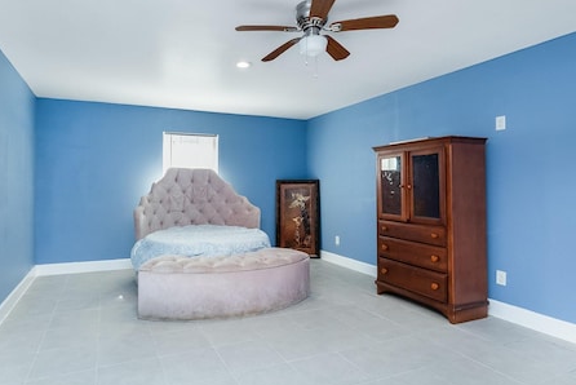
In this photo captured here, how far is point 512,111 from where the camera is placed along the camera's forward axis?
11.1ft

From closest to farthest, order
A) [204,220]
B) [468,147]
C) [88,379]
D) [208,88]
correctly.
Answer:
[88,379], [468,147], [208,88], [204,220]

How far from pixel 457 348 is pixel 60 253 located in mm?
4570

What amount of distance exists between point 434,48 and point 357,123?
1.97 meters

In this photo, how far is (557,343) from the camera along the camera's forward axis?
2984 mm

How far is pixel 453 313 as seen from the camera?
329 centimetres

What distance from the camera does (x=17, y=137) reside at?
329 centimetres

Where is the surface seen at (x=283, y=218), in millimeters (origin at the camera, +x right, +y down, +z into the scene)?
(-106, 422, 5785)

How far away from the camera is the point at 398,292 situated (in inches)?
152

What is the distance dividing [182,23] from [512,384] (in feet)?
10.3

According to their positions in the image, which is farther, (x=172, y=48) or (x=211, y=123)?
(x=211, y=123)

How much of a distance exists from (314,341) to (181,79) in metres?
2.89

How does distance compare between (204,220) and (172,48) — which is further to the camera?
(204,220)

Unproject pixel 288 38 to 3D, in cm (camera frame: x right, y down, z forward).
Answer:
(-1, -122, 277)

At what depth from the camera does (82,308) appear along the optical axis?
3219 mm

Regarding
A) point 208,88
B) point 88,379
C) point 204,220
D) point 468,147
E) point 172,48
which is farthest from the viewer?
point 204,220

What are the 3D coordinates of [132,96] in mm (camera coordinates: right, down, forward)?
(-2031, -1253, 4339)

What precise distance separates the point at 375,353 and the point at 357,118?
10.9 ft

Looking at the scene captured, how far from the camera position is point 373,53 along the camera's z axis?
10.5 feet

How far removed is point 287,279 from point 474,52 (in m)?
2.67

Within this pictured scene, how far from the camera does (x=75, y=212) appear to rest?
4.49m

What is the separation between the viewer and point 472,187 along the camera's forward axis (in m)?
3.44

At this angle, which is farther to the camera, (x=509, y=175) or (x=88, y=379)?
(x=509, y=175)
